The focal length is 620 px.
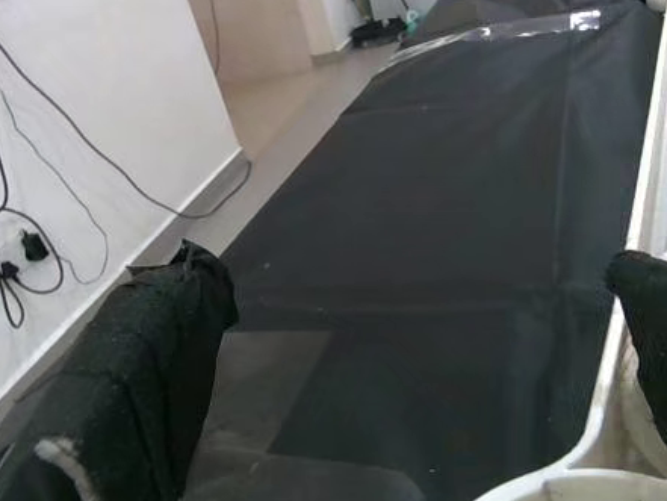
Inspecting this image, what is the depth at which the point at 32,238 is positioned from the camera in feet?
4.607

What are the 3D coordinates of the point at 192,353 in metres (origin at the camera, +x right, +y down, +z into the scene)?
(-0.019, 0.014, 0.085)

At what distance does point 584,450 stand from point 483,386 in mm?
76

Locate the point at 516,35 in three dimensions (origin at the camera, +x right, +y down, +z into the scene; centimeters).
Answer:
(15.1, -17.7, 48.7)

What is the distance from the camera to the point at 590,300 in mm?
199

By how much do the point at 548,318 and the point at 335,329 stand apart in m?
0.075

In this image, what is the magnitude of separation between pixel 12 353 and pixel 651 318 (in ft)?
4.946

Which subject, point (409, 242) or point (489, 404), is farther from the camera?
point (409, 242)

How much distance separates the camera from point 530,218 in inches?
9.95

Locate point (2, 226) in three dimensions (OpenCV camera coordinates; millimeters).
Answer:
(-699, -53, 1357)

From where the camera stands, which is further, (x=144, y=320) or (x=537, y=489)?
(x=537, y=489)

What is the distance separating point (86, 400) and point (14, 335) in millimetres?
1491

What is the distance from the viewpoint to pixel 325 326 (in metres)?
0.228

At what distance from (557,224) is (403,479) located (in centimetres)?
12.8

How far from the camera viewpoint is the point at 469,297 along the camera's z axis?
0.725 feet

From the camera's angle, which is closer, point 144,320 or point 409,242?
point 144,320

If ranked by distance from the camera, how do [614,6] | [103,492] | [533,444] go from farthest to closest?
[614,6]
[533,444]
[103,492]

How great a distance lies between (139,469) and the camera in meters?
0.072

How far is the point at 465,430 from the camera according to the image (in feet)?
0.558

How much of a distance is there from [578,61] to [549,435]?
1.064 feet

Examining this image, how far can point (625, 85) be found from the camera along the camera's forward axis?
0.346 m

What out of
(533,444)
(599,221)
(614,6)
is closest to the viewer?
(533,444)

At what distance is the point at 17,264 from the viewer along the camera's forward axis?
1.391 meters
